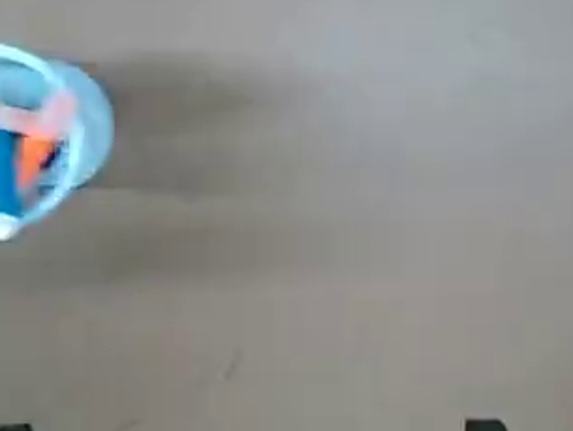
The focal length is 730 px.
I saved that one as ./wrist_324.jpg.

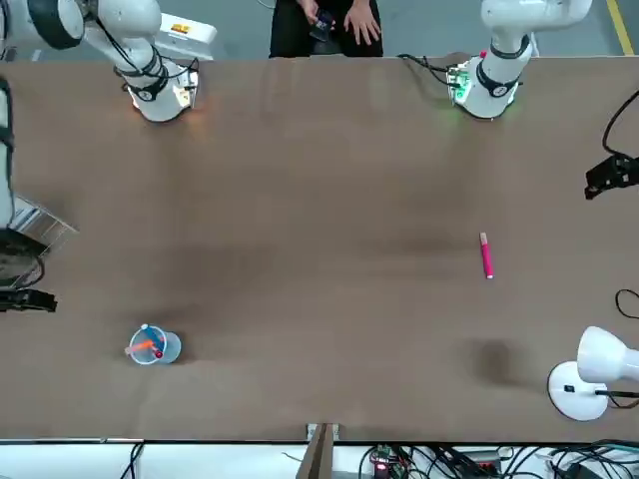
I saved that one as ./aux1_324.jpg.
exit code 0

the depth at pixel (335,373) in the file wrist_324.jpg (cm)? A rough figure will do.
48
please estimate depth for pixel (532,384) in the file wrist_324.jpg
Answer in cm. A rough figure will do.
49
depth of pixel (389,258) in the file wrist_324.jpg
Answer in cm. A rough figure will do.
47
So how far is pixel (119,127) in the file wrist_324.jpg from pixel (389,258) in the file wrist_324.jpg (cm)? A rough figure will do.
19
